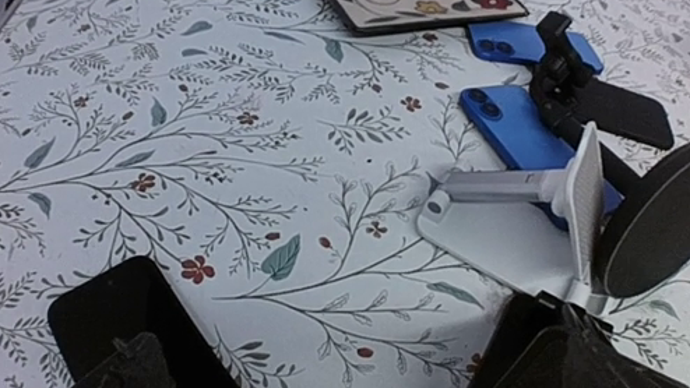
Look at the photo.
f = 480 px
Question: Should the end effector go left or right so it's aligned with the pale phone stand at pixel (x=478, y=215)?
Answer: Right

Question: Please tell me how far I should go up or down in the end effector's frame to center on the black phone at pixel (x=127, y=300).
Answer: 9.1 cm down

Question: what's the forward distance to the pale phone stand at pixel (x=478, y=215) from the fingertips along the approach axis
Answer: 18.4 cm

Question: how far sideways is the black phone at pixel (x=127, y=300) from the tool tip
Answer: 12.6 cm to the left

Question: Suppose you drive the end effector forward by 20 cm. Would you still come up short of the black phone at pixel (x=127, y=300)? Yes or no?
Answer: No

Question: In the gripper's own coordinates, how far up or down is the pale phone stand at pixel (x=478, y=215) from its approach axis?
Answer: 9.4 cm down

